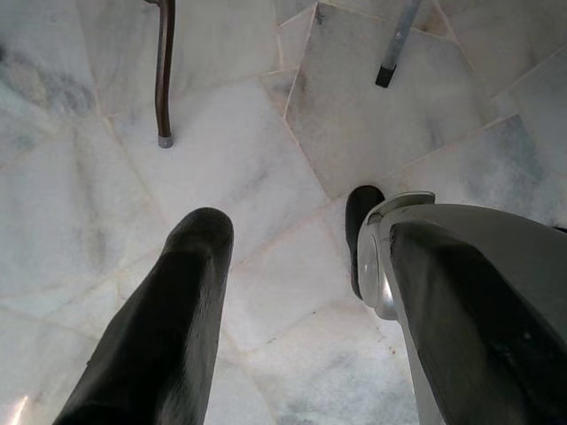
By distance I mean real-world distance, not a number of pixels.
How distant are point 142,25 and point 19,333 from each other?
0.646 meters

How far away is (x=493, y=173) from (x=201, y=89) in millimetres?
514

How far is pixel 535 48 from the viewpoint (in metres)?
0.563

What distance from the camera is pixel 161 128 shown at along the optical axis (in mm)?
601

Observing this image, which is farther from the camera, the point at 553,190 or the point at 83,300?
the point at 83,300

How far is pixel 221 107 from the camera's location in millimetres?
628

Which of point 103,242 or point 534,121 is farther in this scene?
point 103,242

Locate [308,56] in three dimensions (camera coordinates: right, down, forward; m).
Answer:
(0.037, -0.265, 0.605)

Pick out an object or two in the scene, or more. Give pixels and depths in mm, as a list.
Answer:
- marble floor (266, 150): 623 mm

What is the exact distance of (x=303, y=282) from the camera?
2.058 feet

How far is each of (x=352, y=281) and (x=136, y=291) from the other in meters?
0.572

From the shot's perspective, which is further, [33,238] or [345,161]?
[33,238]

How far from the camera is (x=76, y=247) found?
0.688 metres

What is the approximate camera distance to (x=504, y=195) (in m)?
0.581

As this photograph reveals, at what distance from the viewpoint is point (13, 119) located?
694 millimetres

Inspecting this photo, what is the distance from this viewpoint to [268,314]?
63.9 centimetres

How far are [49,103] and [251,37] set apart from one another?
406mm

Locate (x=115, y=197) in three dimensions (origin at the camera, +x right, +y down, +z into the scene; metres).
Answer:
(-0.319, -0.029, 0.667)
